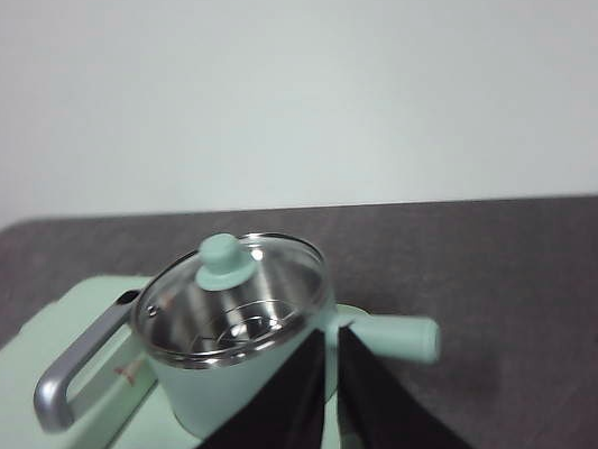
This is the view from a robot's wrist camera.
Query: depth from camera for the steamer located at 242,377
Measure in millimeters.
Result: Along the camera's viewing axis, the steamer located at 242,377 is 353 mm out.
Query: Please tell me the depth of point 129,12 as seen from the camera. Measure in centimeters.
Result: Point 129,12 lies at roughly 76.0 cm from the camera.
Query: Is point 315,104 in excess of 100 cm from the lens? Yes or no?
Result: No.
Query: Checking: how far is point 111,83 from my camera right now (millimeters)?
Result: Relative to the camera, point 111,83 sits at a depth of 836 mm.
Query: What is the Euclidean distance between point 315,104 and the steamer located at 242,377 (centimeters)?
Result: The segment joining point 315,104 and the steamer located at 242,377 has a length of 49.4 cm.
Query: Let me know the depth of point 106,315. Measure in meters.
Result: The estimated depth of point 106,315 from the camera is 0.446 m.
